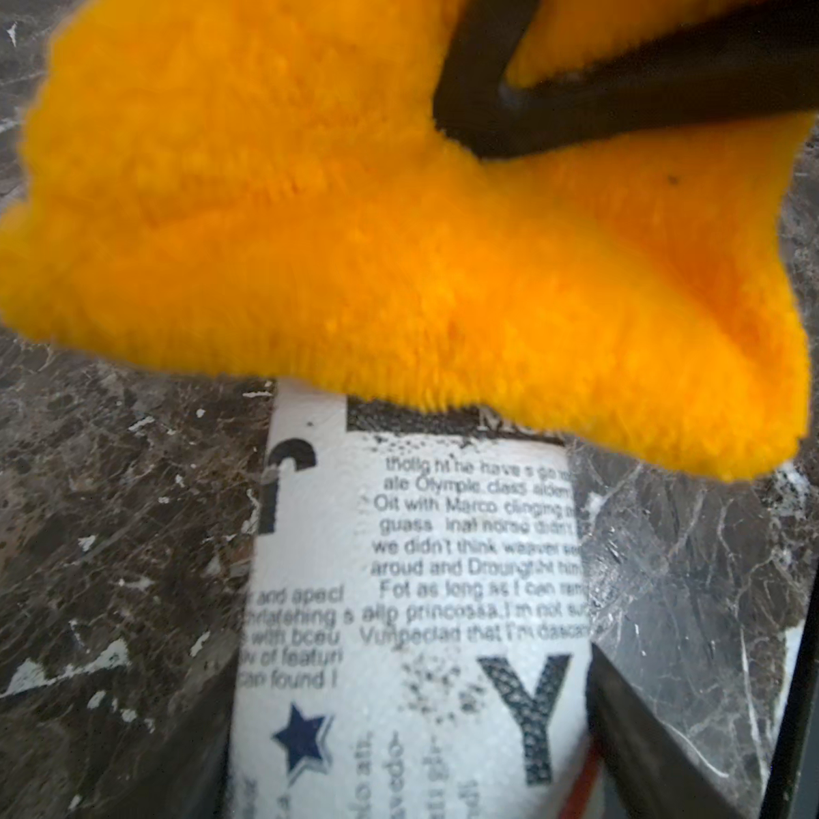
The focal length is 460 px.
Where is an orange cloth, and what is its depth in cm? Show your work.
Location: (255, 223)
Endpoints: (23, 129), (784, 276)
Span in the image = √((784 - 23)² + (276 - 129)²) = 775 px
Physical span ≈ 10.5 cm
Depth = focal length · physical span / span in the image = 460 · 10.5 / 775 = 6.2 cm
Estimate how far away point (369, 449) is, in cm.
8.1
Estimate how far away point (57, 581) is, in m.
0.143
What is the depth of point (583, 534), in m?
0.174
